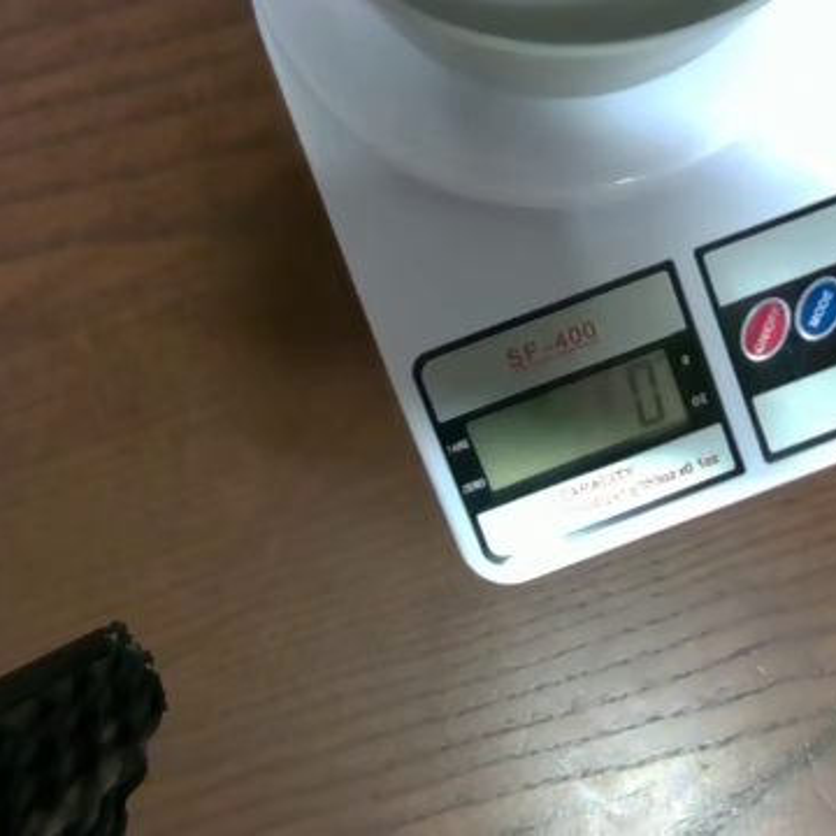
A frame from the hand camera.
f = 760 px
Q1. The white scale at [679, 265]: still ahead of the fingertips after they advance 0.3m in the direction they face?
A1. No

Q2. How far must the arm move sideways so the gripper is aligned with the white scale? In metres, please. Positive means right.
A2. +0.038

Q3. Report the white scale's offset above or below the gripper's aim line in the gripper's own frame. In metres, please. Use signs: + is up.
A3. +0.026

